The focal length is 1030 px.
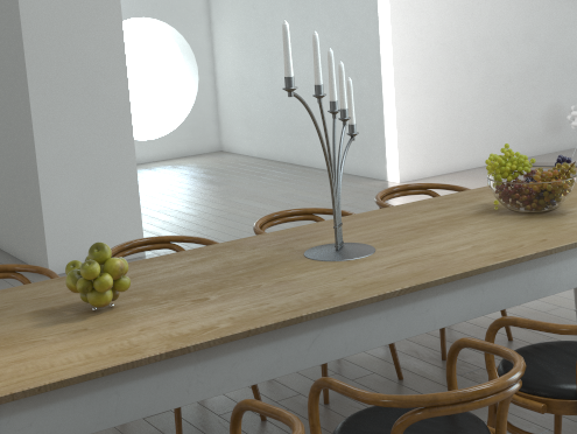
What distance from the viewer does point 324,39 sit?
9.92 metres

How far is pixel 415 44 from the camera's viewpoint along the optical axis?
30.2 feet

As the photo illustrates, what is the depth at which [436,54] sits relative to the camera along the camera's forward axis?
368 inches

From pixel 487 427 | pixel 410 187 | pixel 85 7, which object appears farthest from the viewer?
pixel 85 7

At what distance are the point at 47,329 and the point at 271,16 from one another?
7.92m

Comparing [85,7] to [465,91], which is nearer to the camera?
[85,7]

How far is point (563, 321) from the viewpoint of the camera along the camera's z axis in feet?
17.4

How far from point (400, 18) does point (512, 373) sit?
6726 mm

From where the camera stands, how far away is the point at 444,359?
16.1ft

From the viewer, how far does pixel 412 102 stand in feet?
30.4

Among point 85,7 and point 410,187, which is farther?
point 85,7

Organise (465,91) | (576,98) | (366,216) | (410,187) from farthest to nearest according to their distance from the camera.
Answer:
(576,98) → (465,91) → (410,187) → (366,216)

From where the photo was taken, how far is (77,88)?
6.89 meters

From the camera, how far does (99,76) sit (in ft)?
22.9

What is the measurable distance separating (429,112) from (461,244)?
5745 mm

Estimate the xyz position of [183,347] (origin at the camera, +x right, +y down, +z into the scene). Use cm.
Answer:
(-29, 36, 291)

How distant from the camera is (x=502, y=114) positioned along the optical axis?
9.89m

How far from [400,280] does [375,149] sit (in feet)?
20.4

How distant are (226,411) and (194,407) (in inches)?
6.3

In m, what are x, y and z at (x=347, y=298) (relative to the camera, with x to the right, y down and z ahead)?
(0.19, 0.25, 3.24)

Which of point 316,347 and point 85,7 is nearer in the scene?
point 316,347

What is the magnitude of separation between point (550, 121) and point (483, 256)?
699 centimetres

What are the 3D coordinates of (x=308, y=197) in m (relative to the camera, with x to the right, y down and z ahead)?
(0.17, -0.17, 8.97)
